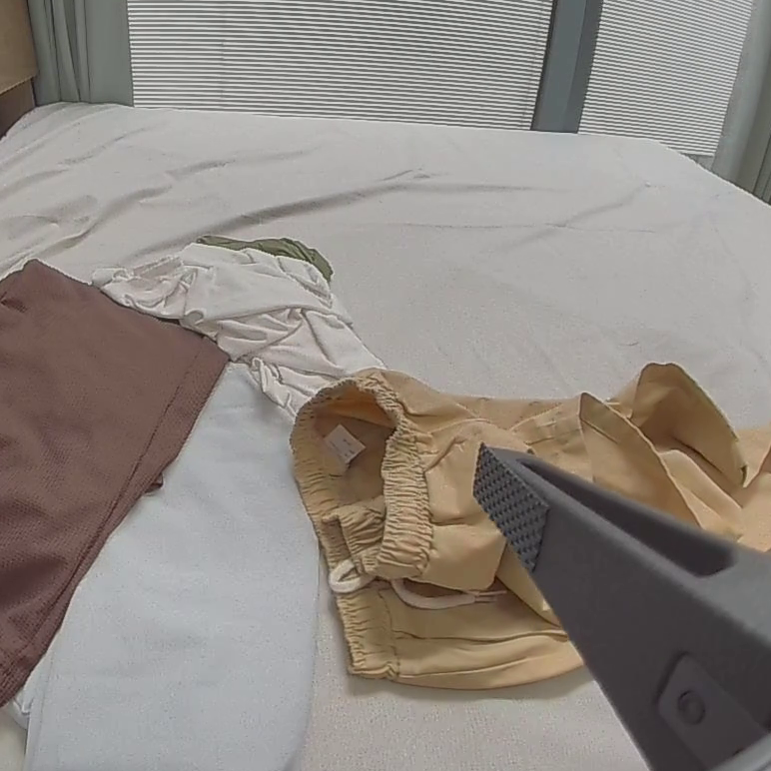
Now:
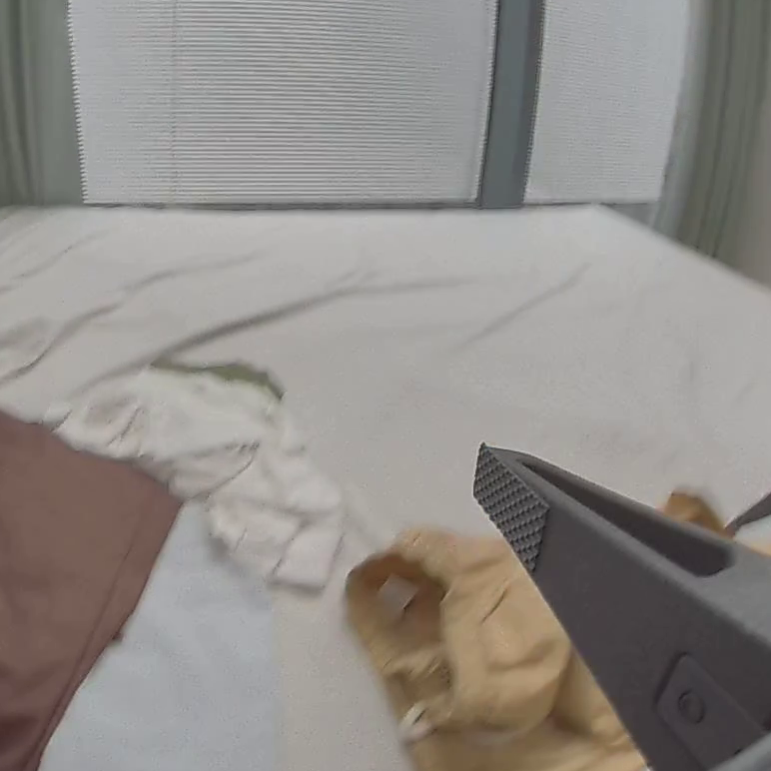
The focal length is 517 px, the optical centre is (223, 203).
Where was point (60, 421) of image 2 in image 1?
[106, 282]
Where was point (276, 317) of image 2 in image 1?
[324, 209]
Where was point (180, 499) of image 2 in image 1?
[226, 357]
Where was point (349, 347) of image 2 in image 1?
[397, 240]
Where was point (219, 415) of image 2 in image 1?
[267, 283]
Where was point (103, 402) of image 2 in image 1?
[150, 268]
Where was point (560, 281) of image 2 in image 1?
[611, 205]
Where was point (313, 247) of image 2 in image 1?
[362, 153]
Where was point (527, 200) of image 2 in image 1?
[584, 129]
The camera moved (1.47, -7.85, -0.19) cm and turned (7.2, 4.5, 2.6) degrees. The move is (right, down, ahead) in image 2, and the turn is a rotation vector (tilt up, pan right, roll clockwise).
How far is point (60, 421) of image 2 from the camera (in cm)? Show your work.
Same point in image 1: (106, 282)
Lens distortion: too large to triangulate
Depth by eye ≈ 52.8 cm
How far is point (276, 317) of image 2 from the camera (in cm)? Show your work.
Same point in image 1: (324, 209)
Lens distortion: small
Corrected for the turn = (324, 209) rotated by (-7.2, -4.5, -2.6) degrees = (285, 270)
Disparity in y = 270 - 317 = -47 px
Pixels from centre = 270 - 203 = 67 px
Depth = (focal length · move down - pixels from centre · move ahead) / disparity = (517 · (-7.85) - 67 · (-0.19)) / (-47) = (-4058.45 - (-12.73)) / (-47) = -4045.72 / (-47) = 86.1 cm
